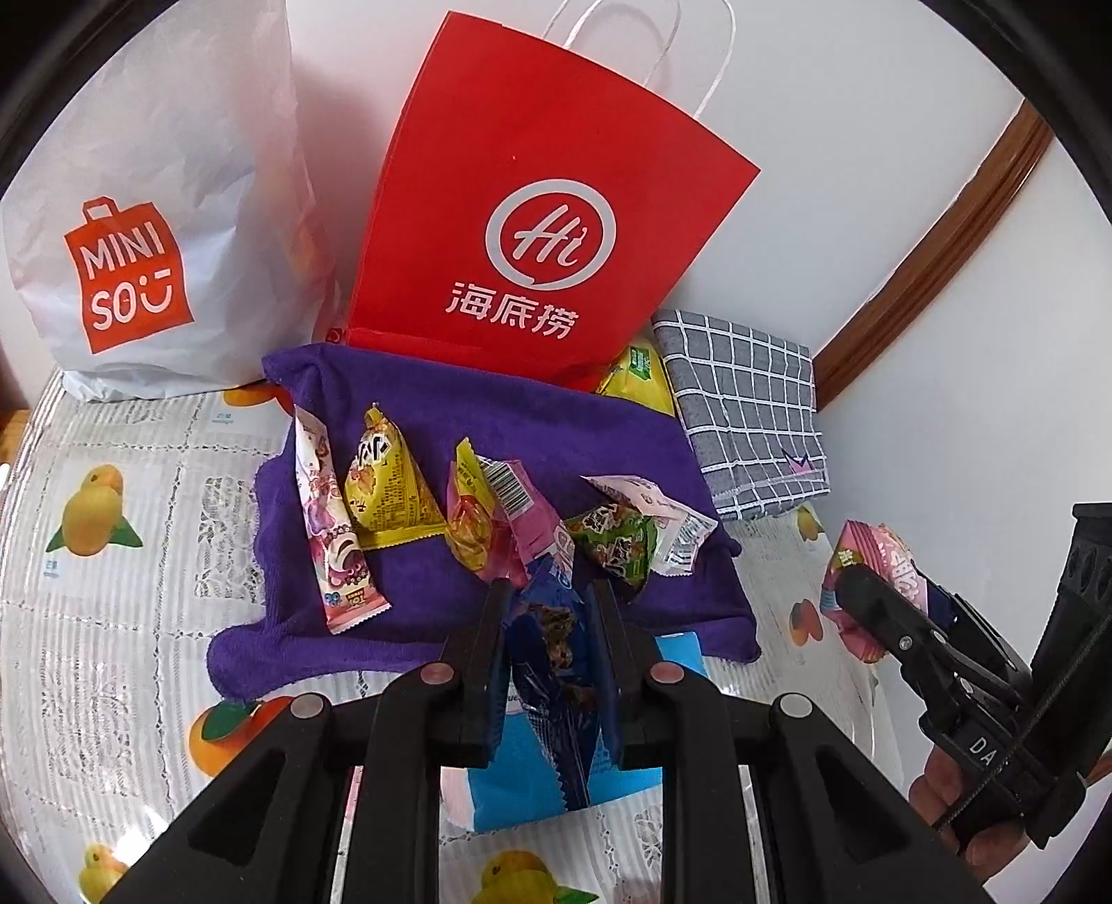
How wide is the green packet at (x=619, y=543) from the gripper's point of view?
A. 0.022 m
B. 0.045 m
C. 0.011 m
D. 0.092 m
B
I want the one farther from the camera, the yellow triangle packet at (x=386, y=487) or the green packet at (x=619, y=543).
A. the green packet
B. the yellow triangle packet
A
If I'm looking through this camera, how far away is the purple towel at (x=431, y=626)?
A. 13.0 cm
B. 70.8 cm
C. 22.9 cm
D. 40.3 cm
C
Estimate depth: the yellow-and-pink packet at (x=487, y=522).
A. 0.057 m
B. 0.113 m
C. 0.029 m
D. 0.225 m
D
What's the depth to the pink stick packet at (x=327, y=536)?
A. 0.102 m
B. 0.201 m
B
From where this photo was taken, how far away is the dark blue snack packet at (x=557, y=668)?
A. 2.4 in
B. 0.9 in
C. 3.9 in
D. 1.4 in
C
